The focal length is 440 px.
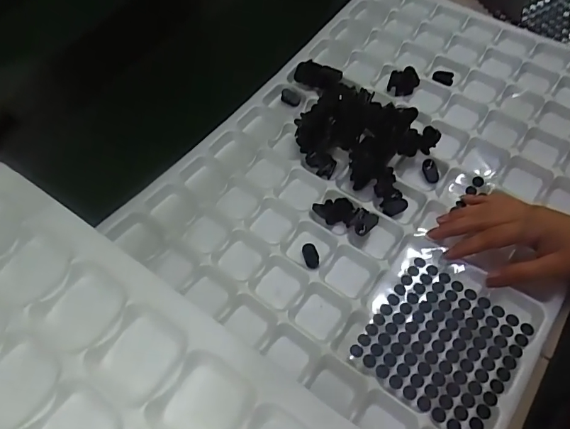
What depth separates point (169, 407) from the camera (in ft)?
0.685

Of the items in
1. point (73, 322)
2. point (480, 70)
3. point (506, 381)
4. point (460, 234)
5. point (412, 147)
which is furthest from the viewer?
point (480, 70)

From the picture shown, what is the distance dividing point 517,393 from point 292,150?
288 millimetres

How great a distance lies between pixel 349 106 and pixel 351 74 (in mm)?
98

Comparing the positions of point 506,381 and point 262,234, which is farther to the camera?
point 262,234

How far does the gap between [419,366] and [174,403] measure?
0.651ft

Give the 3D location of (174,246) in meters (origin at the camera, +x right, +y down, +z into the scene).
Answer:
(-0.098, 0.028, 0.392)

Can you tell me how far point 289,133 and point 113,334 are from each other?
29.7 centimetres

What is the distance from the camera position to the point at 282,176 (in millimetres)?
447

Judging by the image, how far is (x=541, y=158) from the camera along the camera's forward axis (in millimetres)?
426

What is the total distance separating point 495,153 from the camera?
0.431 m

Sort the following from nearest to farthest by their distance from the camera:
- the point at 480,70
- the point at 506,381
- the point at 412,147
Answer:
the point at 506,381 → the point at 412,147 → the point at 480,70

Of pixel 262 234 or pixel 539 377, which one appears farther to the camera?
pixel 262 234

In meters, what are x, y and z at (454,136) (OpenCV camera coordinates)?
(0.172, -0.080, 0.447)

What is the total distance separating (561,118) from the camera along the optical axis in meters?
0.454

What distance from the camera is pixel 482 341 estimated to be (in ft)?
1.111

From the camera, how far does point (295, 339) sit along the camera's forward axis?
35.1cm

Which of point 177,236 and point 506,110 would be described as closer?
point 177,236

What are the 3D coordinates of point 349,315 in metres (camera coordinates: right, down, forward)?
(0.052, 0.081, 0.355)

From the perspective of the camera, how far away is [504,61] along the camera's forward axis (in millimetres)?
498

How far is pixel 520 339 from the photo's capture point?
0.340 meters

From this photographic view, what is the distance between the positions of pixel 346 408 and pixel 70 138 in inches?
44.44

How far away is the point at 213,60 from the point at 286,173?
22.36 inches
